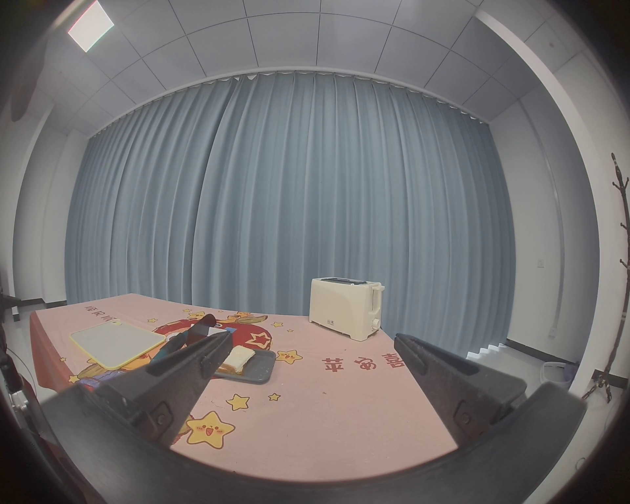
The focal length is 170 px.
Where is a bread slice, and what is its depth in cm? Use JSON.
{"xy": [239, 356], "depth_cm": 29.9}
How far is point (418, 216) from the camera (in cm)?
117.5
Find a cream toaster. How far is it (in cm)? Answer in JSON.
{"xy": [344, 305], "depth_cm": 48.3}
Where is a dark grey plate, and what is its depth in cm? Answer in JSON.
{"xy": [257, 371], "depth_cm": 27.6}
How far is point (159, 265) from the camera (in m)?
1.115
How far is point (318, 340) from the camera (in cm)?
44.4
